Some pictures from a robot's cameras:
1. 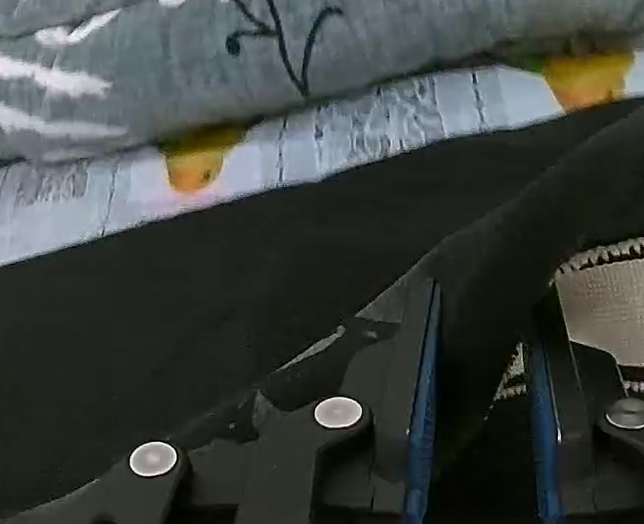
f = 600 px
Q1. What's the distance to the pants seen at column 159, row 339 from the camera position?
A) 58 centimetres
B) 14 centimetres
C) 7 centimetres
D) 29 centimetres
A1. D) 29 centimetres

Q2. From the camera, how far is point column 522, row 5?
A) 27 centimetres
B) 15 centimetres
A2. A) 27 centimetres

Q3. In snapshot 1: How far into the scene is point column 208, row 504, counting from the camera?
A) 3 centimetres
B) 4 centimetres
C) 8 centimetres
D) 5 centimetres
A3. C) 8 centimetres

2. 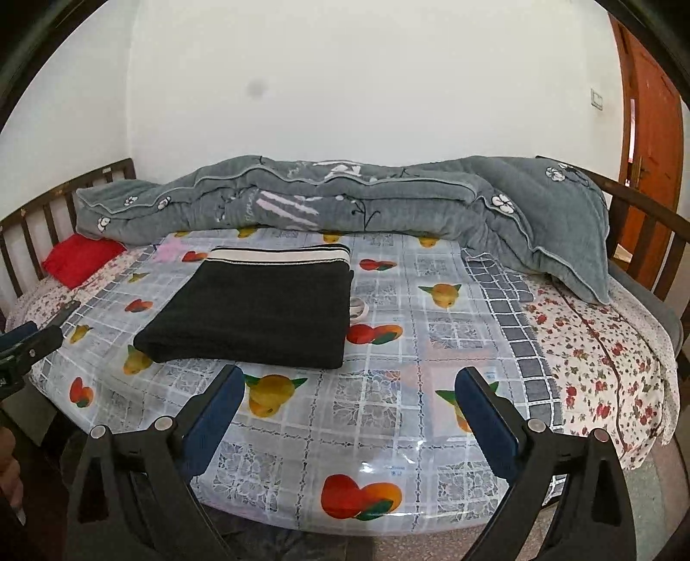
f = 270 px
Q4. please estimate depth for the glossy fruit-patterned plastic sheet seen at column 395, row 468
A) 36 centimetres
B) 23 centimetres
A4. B) 23 centimetres

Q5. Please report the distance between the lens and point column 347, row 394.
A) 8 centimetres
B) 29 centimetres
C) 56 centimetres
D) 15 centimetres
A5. B) 29 centimetres

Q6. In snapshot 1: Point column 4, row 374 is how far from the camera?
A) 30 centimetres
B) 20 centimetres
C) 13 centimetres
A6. A) 30 centimetres

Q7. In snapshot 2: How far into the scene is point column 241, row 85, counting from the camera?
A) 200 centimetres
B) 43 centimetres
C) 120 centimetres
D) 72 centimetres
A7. D) 72 centimetres

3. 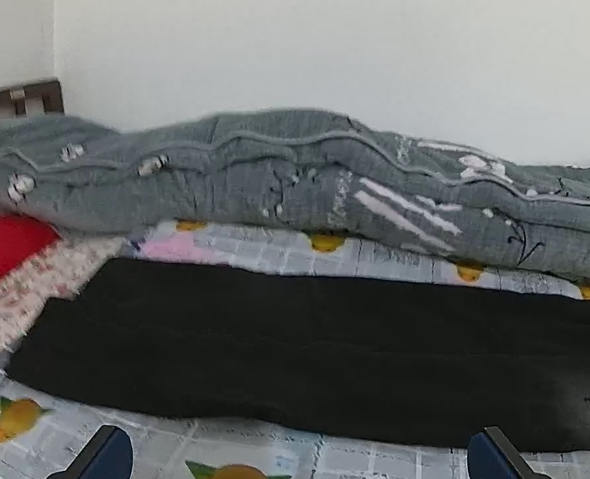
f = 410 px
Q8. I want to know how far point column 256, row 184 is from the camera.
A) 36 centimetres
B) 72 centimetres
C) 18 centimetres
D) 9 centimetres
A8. B) 72 centimetres

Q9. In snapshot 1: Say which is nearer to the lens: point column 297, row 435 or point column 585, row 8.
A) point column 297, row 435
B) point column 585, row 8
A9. A) point column 297, row 435

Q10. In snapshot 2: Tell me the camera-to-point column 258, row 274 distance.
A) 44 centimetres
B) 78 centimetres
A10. A) 44 centimetres

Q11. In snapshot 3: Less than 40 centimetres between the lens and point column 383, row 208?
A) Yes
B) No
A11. B) No

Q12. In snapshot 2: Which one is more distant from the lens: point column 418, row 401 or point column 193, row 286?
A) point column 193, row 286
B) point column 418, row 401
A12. A) point column 193, row 286

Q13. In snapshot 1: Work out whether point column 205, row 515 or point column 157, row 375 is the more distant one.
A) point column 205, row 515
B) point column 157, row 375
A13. B) point column 157, row 375

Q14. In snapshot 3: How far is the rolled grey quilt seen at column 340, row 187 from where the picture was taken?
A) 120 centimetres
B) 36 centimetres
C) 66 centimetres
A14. C) 66 centimetres

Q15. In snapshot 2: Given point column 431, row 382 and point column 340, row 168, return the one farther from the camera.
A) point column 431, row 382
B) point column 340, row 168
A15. B) point column 340, row 168

